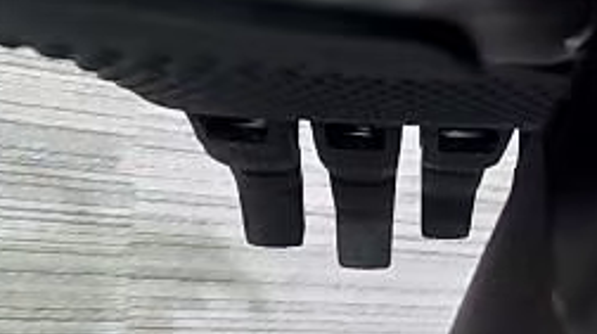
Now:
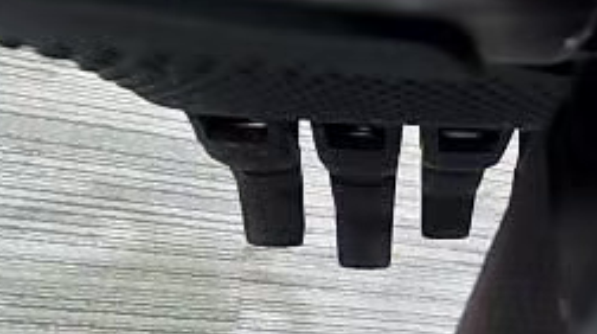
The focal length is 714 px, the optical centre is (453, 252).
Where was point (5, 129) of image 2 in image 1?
out of view
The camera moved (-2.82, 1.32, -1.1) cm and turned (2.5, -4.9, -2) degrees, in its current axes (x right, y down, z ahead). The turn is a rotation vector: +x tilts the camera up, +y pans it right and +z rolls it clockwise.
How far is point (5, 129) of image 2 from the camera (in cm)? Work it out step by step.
Same point in image 1: out of view, so can't triangulate
Depth by eye ≈ 54.5 cm
